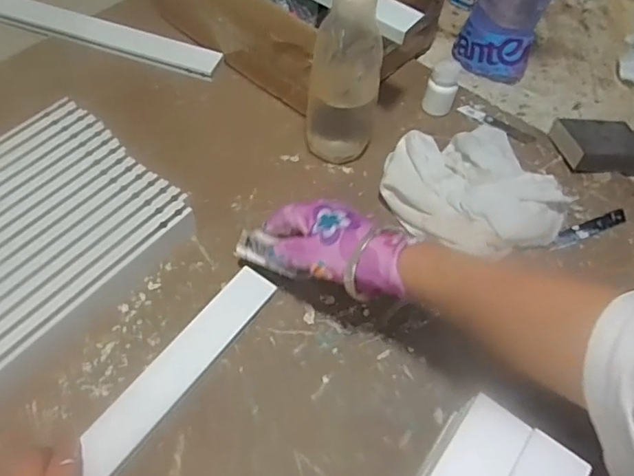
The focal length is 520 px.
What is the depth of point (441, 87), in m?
0.62
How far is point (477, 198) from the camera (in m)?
0.54
